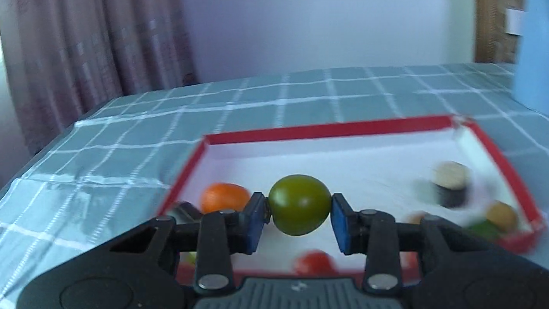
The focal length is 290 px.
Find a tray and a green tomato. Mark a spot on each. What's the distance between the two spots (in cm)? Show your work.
Tray: pixel (381, 164), depth ~ 29.6 cm
Green tomato: pixel (299, 199), depth ~ 13.0 cm
Difference across the image ~ 8.7 cm
Depth difference = 29.6 - 13.0 = 16.6 cm
Straight-line distance = sqrt(difference across the image**2 + depth difference**2) = sqrt(8.7**2 + 16.6**2) = 18.7 cm
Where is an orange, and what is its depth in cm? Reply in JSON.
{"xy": [219, 195], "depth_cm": 22.2}
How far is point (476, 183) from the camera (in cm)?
24.8
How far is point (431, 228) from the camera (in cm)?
8.5
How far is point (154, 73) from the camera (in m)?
1.111
